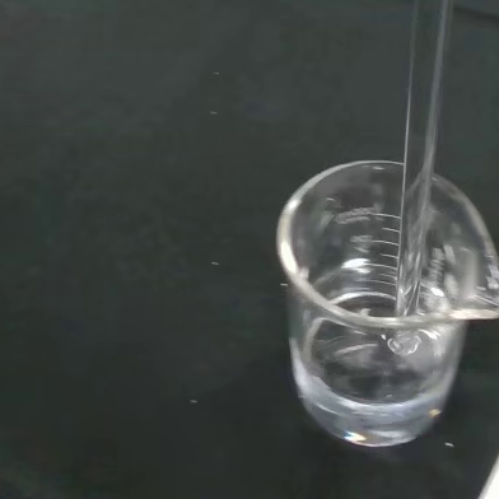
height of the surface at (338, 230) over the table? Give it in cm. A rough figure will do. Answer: The surface at (338, 230) is 7 centimetres above the table.
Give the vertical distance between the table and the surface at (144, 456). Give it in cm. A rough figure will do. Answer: Relative to the table, the height of the surface at (144, 456) is 0 centimetres.
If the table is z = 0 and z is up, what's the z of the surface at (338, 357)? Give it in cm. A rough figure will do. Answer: Relative to the table, the height of the surface at (338, 357) is 6 centimetres.
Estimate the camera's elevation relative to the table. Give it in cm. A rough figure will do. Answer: The camera is 31 centimetres above the table.
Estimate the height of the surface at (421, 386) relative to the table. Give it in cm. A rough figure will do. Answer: Relative to the table, the height of the surface at (421, 386) is 4 centimetres.
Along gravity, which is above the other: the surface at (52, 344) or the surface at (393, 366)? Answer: The one that's higher is the surface at (393, 366).
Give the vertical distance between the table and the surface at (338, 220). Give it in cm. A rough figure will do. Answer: The surface at (338, 220) is 8 centimetres above the table.
